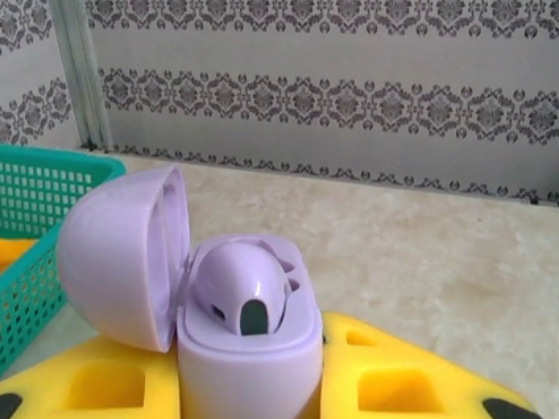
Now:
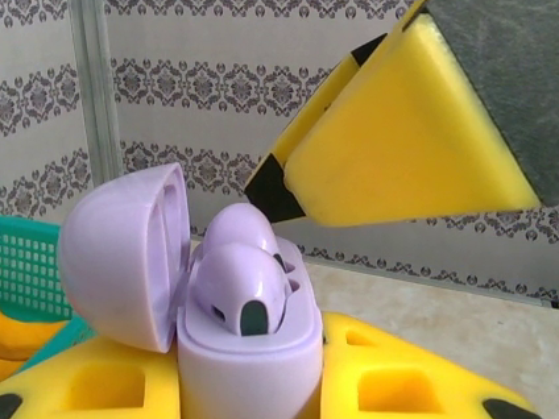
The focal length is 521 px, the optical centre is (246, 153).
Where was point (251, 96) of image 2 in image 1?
[226, 12]
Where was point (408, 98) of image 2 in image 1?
moved
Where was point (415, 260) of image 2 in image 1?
[399, 169]
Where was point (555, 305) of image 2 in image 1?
[534, 202]
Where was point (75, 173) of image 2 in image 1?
[55, 103]
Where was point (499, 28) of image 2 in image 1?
moved
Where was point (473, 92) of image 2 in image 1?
moved
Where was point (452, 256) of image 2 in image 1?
[435, 163]
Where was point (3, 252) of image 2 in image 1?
out of view
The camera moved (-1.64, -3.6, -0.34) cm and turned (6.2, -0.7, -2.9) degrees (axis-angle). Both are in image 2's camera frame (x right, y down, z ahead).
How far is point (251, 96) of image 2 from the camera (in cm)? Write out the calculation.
Same point in image 1: (226, 12)
Lens distortion: small
With the camera's turn undone = (226, 12) rotated by (-6.2, 0.7, 2.9) degrees = (238, 70)
Parallax in y = 70 − 96 = -26 px
Pixels from centre = 70 − 153 = -83 px
Depth = (focal length × move down − pixels from centre × move ahead) ÷ parallax = (521 × (-3.6) − (-83) × (-0.34)) ÷ (-26) = (-1875.6 − 28.22) ÷ (-26) = -1903.82 ÷ (-26) = 73.2 cm
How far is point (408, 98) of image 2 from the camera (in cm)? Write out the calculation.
Same point in image 1: it moved, so can't triangulate
Depth by eye ≈ 8.4 cm
